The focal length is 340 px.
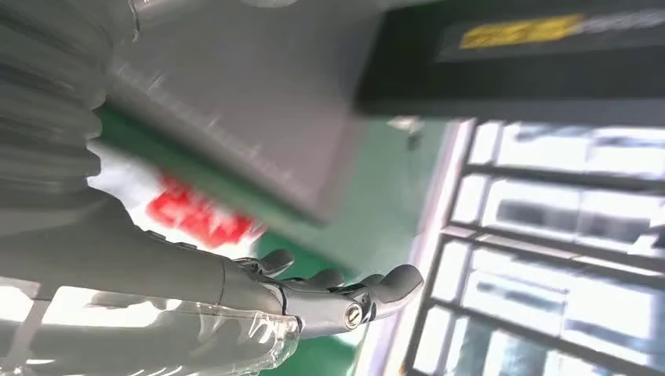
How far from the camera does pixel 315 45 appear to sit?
284 millimetres
